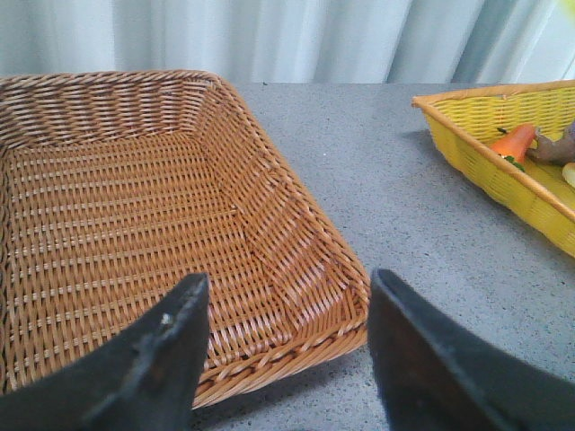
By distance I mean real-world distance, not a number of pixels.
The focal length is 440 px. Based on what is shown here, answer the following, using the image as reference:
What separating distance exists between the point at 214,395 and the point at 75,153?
0.28m

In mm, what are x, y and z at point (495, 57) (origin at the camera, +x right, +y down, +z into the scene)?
(350, -236, 755)

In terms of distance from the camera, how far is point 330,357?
230mm

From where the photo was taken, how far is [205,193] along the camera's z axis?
1.274ft

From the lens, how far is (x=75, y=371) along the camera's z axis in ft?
0.21

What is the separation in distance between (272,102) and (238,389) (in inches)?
16.79

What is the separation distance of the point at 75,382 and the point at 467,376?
55mm

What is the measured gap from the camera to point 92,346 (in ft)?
0.87

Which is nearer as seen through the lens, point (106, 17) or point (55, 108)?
point (55, 108)

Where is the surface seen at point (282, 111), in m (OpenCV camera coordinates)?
(-0.007, -0.109, 0.562)

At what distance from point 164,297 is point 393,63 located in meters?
0.69

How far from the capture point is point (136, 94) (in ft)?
1.39

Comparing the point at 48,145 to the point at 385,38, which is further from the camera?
the point at 385,38

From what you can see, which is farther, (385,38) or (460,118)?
(385,38)

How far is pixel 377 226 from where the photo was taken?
1.367 ft

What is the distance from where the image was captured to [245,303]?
0.998 ft

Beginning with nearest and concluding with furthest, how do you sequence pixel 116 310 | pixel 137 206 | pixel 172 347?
1. pixel 172 347
2. pixel 116 310
3. pixel 137 206

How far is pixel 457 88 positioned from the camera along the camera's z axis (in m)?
0.74

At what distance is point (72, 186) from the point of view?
36.4 centimetres

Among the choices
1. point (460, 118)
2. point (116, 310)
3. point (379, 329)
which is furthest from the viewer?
point (460, 118)

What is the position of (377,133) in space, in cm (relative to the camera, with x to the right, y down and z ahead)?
(11.3, -8.1, 56.1)

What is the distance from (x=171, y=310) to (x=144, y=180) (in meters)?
0.32

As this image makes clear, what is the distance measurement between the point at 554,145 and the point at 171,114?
1.483 feet
